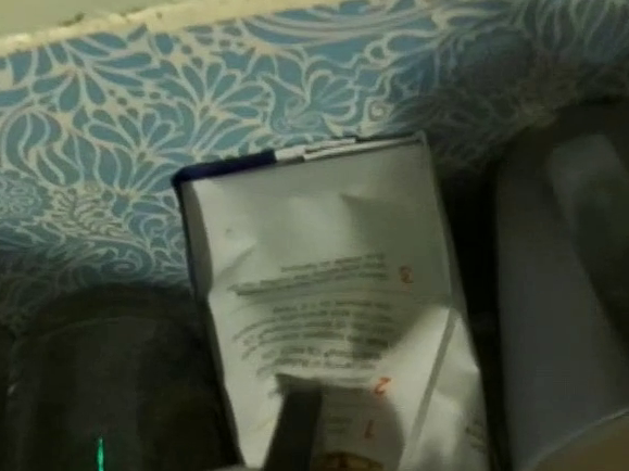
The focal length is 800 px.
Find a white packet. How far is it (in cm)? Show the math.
Location: (328, 283)
Opposite edges: (226, 393), (470, 336)
Apparent span = sqrt((470 - 226)**2 + (393 - 336)**2) = 251 px
Real span ~ 6.2 cm
Distance from the camera = focal length * real span / apparent span = 800 * 6.2 / 251 = 19.8 cm
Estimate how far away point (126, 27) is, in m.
0.18
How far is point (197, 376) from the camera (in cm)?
25.9
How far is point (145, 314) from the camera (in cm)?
25.6
